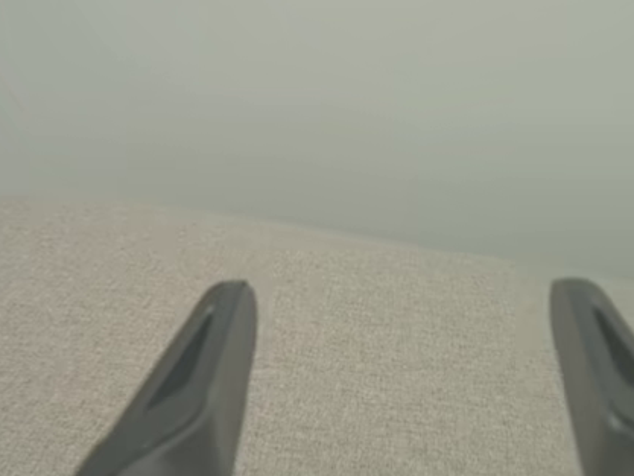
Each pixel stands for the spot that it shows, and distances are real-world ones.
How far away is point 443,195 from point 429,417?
474 mm

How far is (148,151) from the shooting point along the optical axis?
79.0 cm

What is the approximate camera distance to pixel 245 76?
0.74m

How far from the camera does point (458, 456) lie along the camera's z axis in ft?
0.95

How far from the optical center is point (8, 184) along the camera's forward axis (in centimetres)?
83.0

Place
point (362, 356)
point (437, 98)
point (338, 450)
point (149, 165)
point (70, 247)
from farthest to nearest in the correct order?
point (149, 165)
point (437, 98)
point (70, 247)
point (362, 356)
point (338, 450)

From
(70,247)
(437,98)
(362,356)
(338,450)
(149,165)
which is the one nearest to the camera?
(338,450)

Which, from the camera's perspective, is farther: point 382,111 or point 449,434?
point 382,111

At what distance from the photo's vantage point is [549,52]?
2.260 ft

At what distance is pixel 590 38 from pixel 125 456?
69.5cm

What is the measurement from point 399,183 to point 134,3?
30.5cm

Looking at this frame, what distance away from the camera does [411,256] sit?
46.8cm

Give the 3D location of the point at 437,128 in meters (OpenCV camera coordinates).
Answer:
(0.121, -0.109, 0.735)

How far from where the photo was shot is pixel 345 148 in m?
0.76

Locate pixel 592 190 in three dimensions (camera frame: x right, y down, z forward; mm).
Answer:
(284, -48, 738)

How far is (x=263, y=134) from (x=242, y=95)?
4.4cm

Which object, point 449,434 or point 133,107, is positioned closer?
point 449,434

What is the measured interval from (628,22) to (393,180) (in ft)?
0.90

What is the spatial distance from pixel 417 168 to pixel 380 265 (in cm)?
32.2

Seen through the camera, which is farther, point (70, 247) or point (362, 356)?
point (70, 247)

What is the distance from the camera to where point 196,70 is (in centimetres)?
74.9

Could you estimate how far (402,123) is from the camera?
74.0 cm

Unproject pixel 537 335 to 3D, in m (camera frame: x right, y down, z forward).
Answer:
(0.117, 0.052, 0.384)
